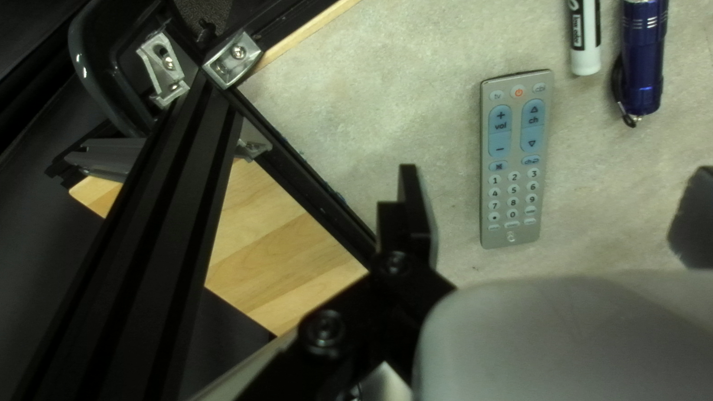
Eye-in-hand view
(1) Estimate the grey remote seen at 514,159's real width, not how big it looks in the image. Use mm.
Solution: 49 millimeters
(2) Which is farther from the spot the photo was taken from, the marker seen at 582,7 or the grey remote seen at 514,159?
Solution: The grey remote
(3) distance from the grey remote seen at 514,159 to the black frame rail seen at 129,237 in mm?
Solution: 259 millimeters
